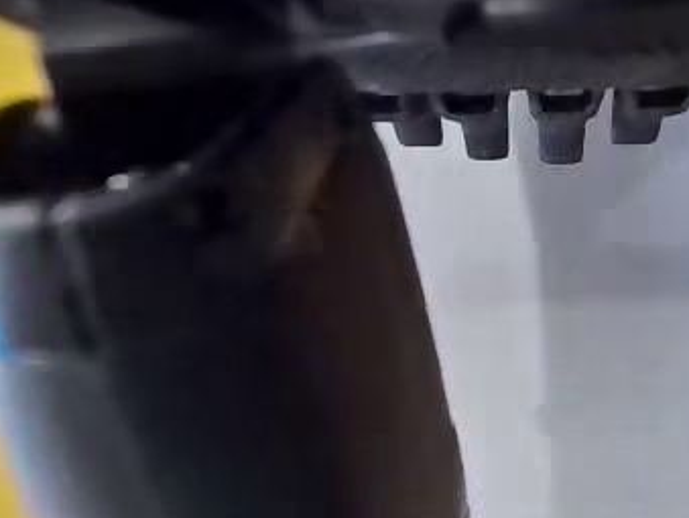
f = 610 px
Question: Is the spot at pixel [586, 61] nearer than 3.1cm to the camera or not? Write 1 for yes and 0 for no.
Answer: 0

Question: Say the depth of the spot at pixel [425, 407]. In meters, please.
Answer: 0.07m.

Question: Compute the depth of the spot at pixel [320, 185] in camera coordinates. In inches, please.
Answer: 2in.

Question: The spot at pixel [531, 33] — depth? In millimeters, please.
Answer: 58mm.

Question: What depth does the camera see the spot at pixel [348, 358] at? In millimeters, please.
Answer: 59mm.

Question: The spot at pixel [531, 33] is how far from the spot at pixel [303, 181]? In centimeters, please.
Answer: 3cm.

